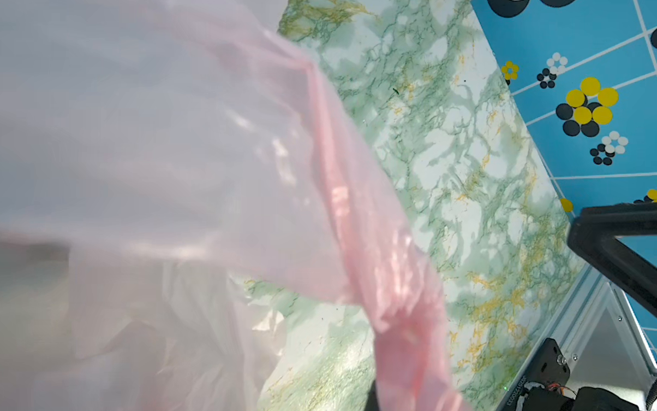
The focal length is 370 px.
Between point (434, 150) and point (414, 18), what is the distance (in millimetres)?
168

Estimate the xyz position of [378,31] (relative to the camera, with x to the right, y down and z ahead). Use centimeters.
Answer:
(6.5, -20.5, 44.5)

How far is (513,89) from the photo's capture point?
589mm

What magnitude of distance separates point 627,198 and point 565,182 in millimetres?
98

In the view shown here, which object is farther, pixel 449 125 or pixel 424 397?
pixel 449 125

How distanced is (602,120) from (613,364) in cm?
39.9

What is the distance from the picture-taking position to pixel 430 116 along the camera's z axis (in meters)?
0.468

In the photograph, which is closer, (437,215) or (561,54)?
(437,215)

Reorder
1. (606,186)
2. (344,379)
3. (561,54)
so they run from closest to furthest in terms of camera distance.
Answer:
(344,379) < (561,54) < (606,186)

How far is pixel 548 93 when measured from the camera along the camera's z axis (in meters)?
0.544

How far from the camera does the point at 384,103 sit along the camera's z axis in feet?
1.443

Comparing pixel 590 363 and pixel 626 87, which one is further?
pixel 590 363

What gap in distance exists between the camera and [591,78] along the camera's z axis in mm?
482

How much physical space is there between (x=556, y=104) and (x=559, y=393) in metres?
0.410

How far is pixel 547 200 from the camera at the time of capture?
551 millimetres

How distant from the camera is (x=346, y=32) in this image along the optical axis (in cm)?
42.7

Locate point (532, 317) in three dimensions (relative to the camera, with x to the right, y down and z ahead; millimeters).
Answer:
(306, 156, 514)

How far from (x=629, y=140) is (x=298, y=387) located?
550 mm

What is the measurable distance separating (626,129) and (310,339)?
0.519 metres

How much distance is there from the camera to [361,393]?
1.298 ft

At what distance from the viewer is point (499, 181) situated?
0.509 meters

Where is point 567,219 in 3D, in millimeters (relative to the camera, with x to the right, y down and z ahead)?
(407, 22, 568)

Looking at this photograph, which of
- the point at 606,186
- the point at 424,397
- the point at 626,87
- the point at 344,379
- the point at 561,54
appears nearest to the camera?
the point at 424,397
